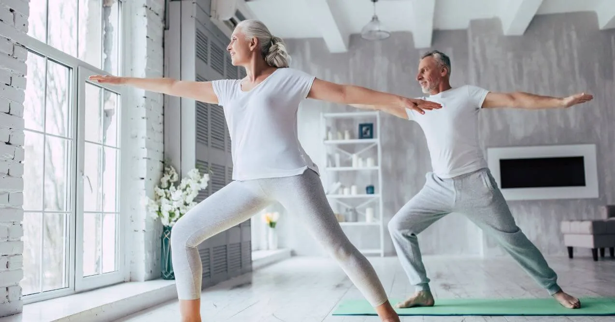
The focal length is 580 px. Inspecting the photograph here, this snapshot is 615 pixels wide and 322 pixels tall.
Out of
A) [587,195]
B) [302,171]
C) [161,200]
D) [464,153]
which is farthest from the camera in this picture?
[587,195]

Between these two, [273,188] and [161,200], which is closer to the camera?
[273,188]

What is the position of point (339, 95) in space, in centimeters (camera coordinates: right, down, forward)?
(12, -24, 210)

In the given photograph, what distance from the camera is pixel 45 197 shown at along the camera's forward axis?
329 centimetres

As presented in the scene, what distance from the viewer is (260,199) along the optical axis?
7.04ft

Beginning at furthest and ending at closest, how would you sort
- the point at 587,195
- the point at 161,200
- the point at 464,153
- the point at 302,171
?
1. the point at 587,195
2. the point at 161,200
3. the point at 464,153
4. the point at 302,171

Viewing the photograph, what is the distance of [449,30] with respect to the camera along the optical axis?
815 centimetres

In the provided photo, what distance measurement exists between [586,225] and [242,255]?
3879 mm

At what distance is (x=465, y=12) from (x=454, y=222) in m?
2.79

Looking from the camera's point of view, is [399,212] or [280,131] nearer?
[280,131]

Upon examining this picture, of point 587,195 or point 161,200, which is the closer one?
point 161,200

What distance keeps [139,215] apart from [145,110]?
0.77 m

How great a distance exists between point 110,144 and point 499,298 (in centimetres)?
279

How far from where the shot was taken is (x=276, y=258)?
719 centimetres

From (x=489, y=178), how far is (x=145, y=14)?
2783 mm

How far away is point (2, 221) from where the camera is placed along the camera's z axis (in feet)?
8.93

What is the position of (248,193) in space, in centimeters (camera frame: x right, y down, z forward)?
(-22, 12, 213)

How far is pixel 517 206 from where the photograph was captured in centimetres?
753

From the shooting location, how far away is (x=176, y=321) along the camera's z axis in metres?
2.95

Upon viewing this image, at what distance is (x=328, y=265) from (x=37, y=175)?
389 cm

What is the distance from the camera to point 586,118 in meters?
7.55

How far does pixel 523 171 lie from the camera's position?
752cm

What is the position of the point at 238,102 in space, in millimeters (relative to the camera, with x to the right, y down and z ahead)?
(-260, -220, 2182)
